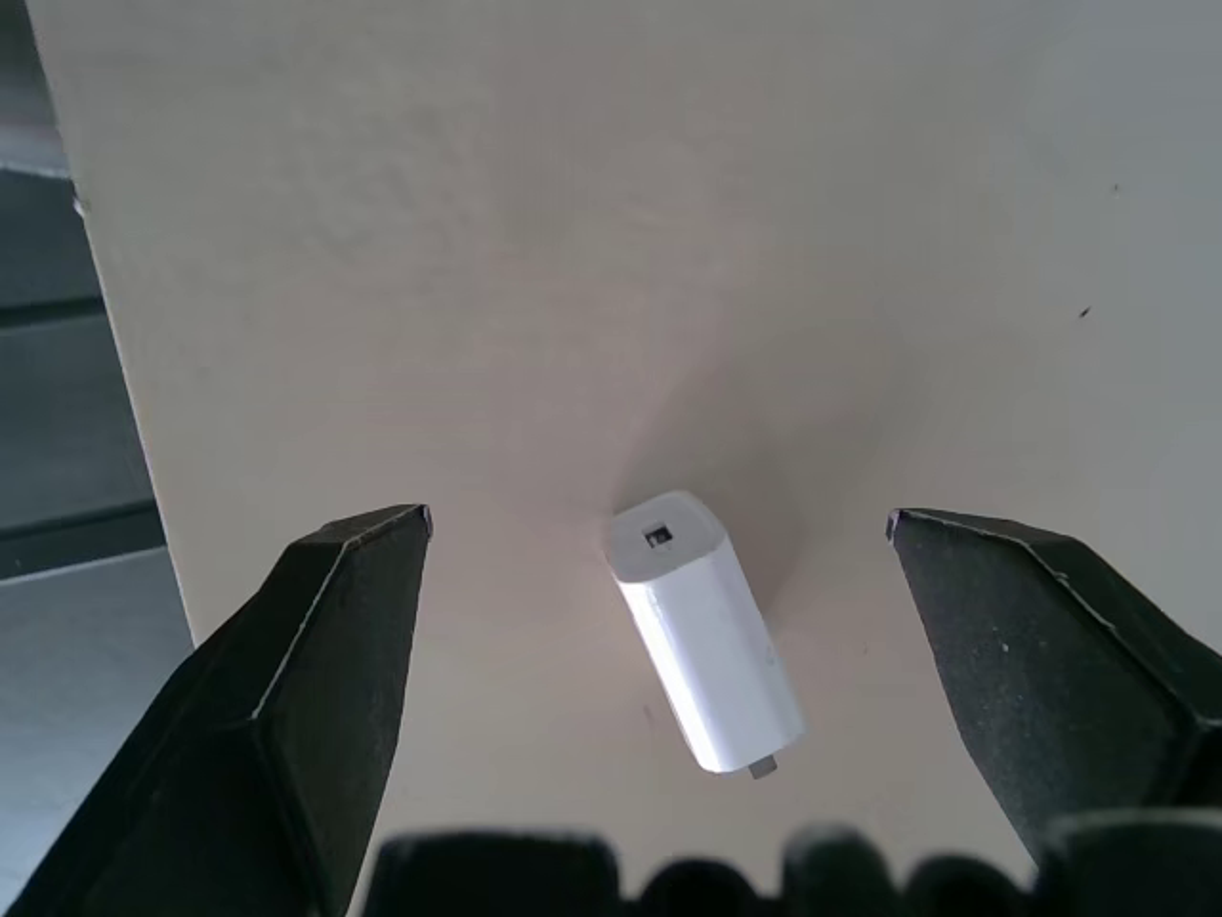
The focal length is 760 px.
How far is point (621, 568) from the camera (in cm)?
15.8
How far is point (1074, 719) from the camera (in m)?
0.069
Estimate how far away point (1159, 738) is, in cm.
6.0
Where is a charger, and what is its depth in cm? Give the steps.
Location: (703, 631)
Edge pixels: (652, 660), (761, 613)
Span in the image = √((761 − 652)² + (660 − 613)²) = 119 px
Actual span ≈ 2.5 cm
Distance from the camera = focal length × actual span / span in the image = 760 × 2.5 / 119 = 16.0 cm
